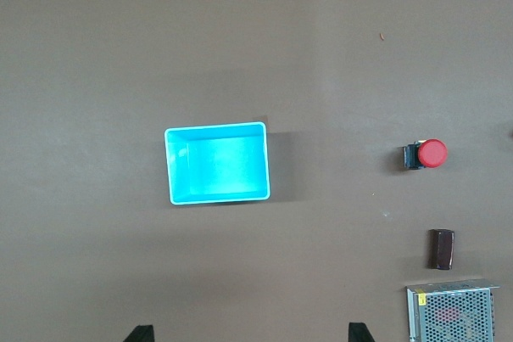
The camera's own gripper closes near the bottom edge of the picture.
sideways and vertical correction to aim the gripper at the red button? [m] Positive means right and up.
Answer:
[0.227, 0.112]
Would moving the gripper 0.55 m in its pointing direction leave it still before the red button?
Answer:
No
